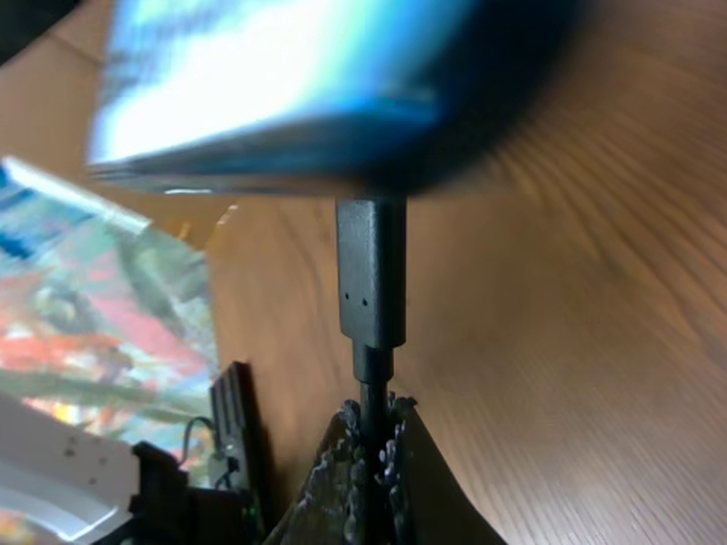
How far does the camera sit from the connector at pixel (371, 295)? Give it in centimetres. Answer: It's 8.8 centimetres away.
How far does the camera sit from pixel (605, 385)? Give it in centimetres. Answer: It's 31.6 centimetres away.
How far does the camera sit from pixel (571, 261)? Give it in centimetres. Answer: It's 36.6 centimetres away.
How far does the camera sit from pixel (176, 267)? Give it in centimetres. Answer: It's 95.0 centimetres away.
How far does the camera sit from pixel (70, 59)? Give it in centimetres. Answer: It's 68.0 centimetres away.
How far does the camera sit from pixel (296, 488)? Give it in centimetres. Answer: It's 48.4 centimetres away.
